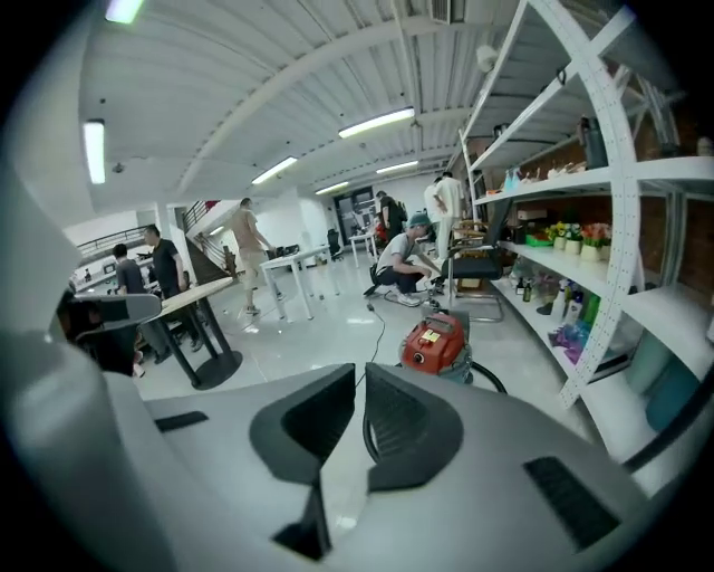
what is distance of the vacuum cleaner located at (437,343) to the camera 0.61 m
Determine the distance from the hose located at (491,379) to the vacuum cleaner located at (437,343). 0.59 m
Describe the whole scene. A gripper with two dark fingers faces a bright indoor room with a shiny pale floor, where several people are standing and one is crouching. A red machine sits on the floor ahead, and white shelves on the right hold bottles, potted flowers and other items. Tables and a staircase are on the left side and further back.
Which sits closer to the camera, point (447,232) or point (505,364), in this frame? Point (505,364)
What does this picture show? It shows a gripper's view of a bright workspace with several people, tables, white shelves and a red machine on the floor.
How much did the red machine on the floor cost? The photo can't show its price.
